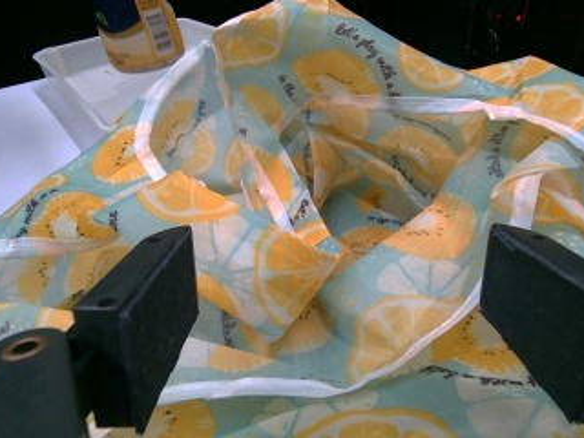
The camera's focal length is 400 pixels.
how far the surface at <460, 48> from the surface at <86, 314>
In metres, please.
about 1.676 meters
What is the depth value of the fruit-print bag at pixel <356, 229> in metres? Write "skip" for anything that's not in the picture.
about 0.244 meters
